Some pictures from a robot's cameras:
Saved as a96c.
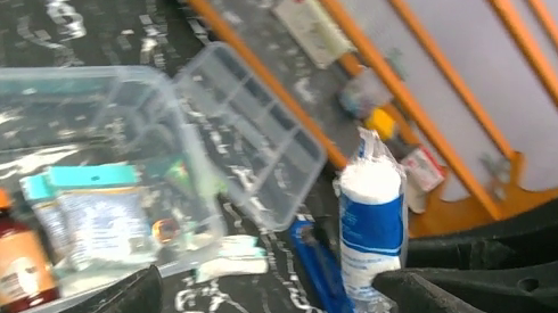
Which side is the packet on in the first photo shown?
Left.
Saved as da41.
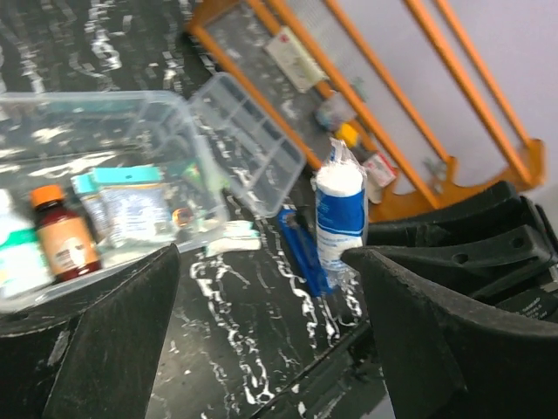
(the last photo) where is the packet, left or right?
Left.
